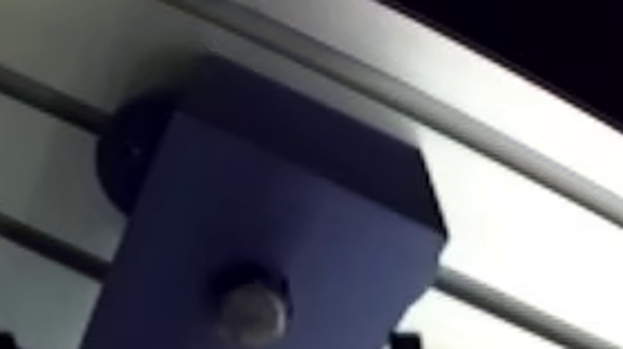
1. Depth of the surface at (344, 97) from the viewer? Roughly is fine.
approx. 27cm
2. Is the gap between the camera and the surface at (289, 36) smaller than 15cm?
nope
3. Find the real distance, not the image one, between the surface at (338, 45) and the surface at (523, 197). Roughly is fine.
approx. 8cm
